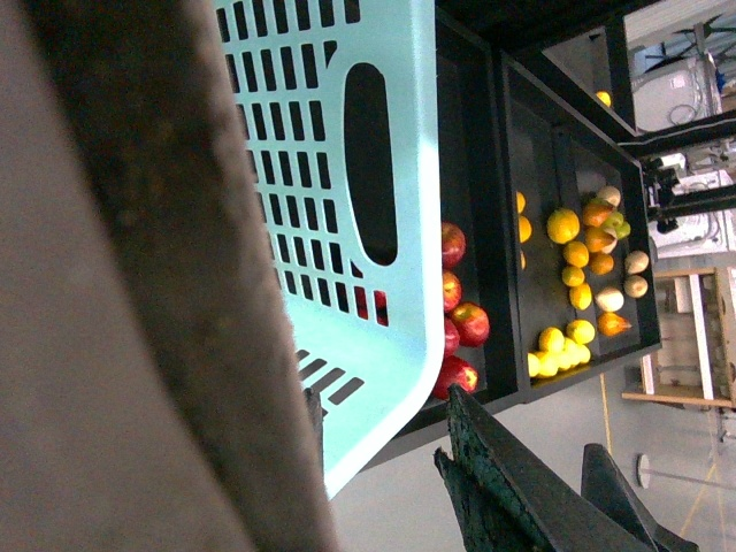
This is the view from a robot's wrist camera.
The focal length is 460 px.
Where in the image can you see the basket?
(397, 173)
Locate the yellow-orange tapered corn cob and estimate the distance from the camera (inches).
no yellow-orange tapered corn cob in view
